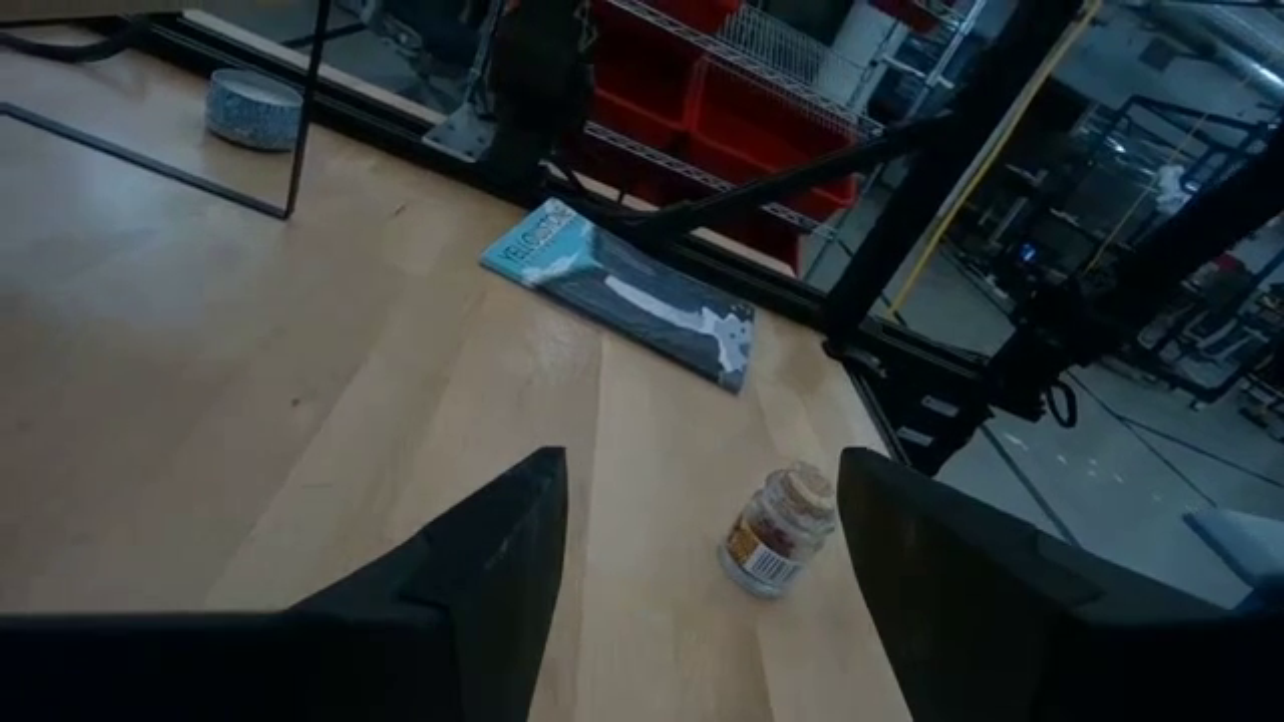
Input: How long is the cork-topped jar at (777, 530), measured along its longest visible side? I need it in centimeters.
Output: That's around 6.6 centimeters.
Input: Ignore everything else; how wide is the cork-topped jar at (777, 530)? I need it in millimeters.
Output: 40 millimeters or so.
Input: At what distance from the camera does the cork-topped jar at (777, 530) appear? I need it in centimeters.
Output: It's about 30.5 centimeters away.
